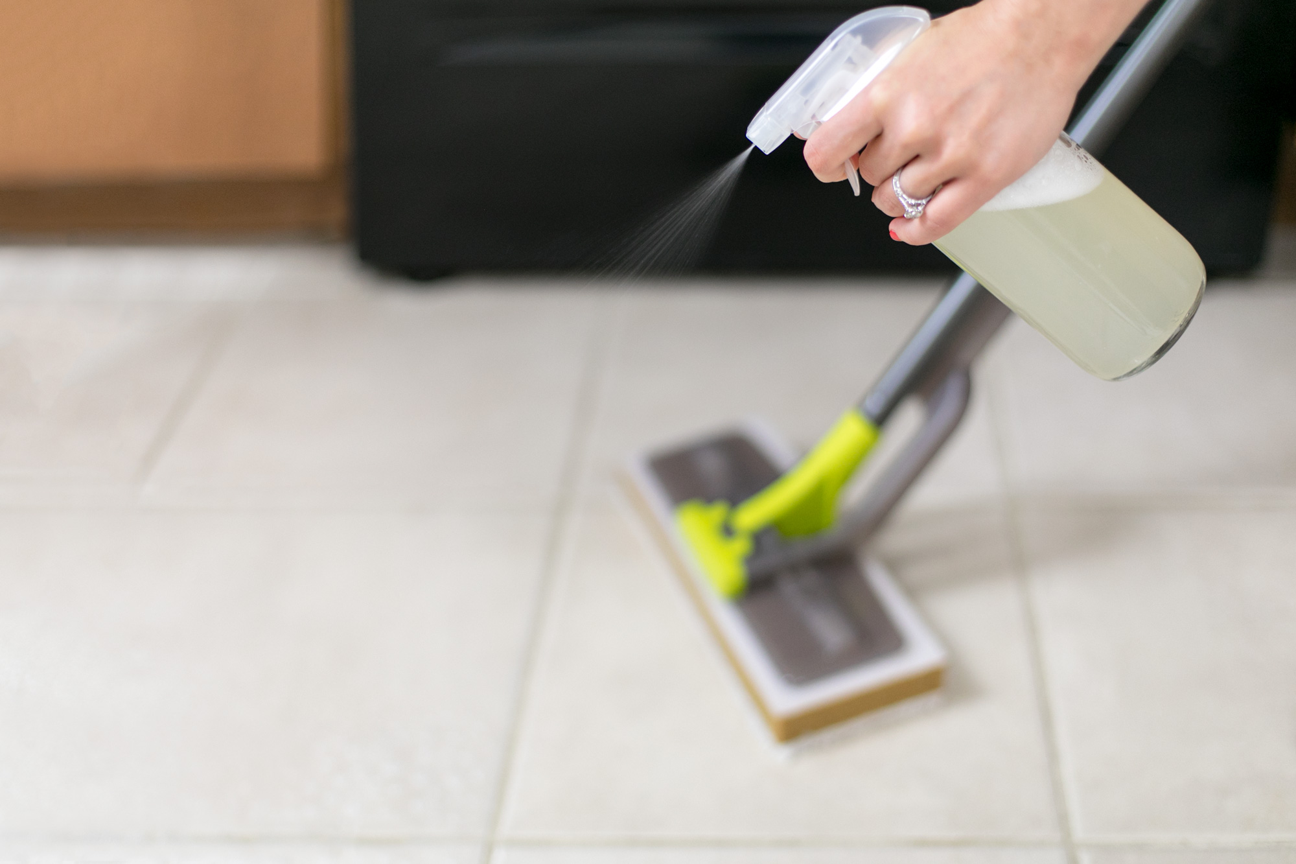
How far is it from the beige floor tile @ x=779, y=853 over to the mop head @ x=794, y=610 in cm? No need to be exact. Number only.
16

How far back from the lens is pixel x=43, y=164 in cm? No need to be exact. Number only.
137

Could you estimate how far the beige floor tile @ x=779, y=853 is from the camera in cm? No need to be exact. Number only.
90

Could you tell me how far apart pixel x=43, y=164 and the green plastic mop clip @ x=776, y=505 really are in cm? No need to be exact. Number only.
70

